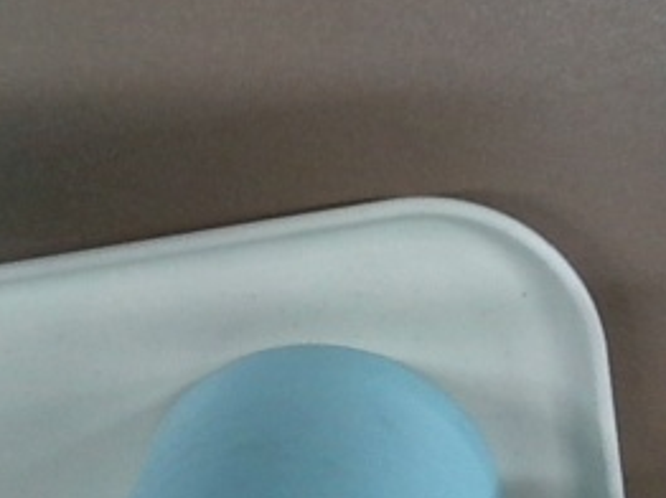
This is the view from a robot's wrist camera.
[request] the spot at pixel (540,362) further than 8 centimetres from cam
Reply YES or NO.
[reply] YES
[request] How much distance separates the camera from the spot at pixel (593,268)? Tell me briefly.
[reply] 19 centimetres, roughly.
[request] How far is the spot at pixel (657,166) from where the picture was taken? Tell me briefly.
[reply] The depth is 19 centimetres.
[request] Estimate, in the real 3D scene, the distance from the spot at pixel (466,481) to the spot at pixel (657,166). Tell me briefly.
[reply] About 7 centimetres apart.
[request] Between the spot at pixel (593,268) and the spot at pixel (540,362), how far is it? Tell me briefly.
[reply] About 2 centimetres, straight-line.
